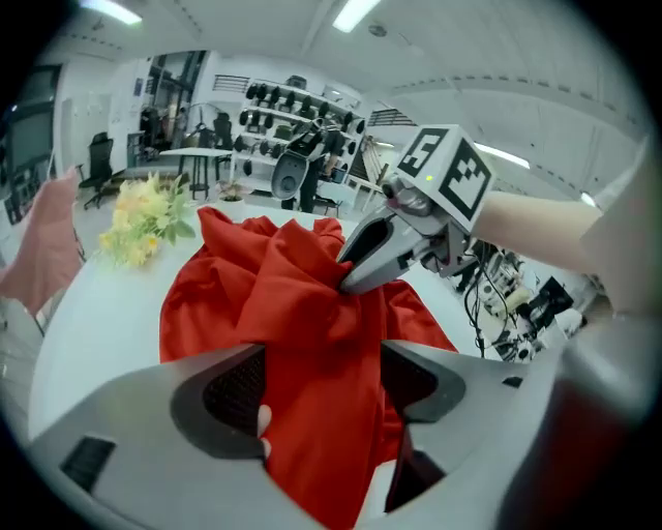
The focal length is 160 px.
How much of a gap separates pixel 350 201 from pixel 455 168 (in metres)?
2.31

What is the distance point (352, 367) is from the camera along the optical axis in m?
0.15

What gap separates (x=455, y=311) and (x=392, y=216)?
343 millimetres

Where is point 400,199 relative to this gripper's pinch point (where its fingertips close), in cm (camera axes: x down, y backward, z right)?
(-12.0, -3.3, 6.6)

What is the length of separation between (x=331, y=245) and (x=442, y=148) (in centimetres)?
20.2

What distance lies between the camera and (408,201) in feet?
0.44

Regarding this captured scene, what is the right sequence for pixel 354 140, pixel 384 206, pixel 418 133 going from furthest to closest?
1. pixel 354 140
2. pixel 384 206
3. pixel 418 133

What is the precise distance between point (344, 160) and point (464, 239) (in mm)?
3131

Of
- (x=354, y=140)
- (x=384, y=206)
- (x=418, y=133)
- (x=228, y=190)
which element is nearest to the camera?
(x=418, y=133)

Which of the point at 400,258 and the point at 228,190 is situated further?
the point at 228,190

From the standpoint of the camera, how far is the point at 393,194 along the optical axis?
0.501 feet

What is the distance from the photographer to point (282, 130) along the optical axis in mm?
2006

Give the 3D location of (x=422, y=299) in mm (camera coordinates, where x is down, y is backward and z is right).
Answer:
(78, -317, 214)

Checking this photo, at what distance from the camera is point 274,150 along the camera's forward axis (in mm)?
2132

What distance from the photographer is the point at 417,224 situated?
0.13m

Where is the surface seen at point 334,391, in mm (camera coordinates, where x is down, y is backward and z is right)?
(121, -125, 7)

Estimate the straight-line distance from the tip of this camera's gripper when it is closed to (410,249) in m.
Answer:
0.10

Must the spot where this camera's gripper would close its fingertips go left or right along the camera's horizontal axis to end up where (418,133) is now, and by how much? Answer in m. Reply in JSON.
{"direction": "right", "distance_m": 0.087}

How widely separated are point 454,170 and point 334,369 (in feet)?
0.69

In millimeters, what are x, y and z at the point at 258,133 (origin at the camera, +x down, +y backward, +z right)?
(-2110, -1925, -1108)

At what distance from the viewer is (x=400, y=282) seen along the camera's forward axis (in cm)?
27.0

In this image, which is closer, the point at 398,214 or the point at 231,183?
the point at 398,214

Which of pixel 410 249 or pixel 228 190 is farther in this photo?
pixel 228 190

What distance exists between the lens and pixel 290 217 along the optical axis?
40.9 centimetres

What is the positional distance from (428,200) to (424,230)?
2.8 centimetres

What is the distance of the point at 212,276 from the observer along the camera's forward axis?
0.518ft
